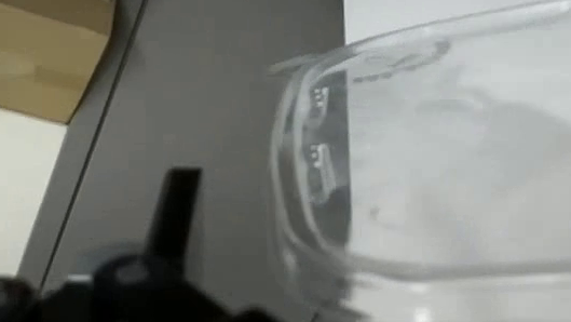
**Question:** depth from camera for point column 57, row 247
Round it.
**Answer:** Around 150cm.

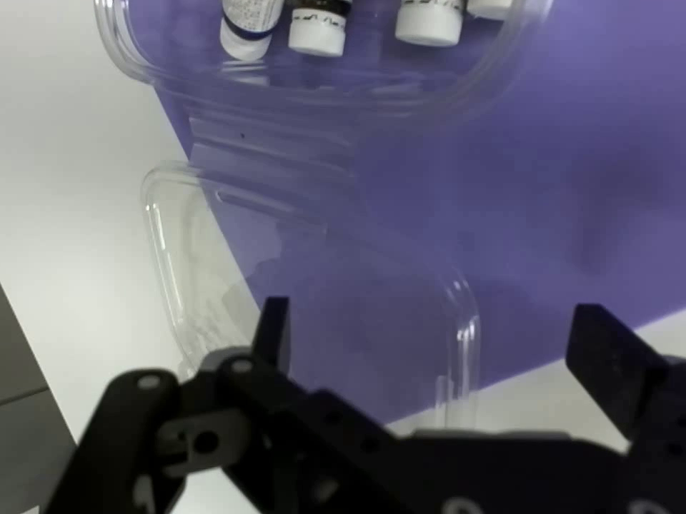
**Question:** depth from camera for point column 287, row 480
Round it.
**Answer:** Around 10cm.

